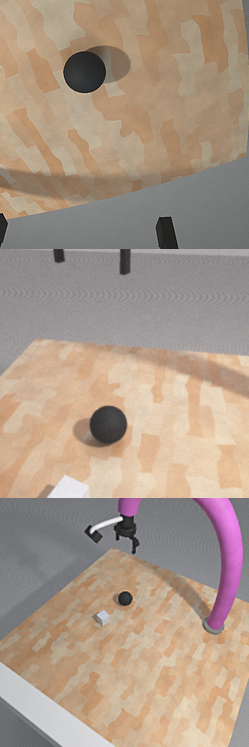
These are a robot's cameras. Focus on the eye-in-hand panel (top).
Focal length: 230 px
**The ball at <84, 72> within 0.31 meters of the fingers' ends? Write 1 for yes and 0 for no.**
1

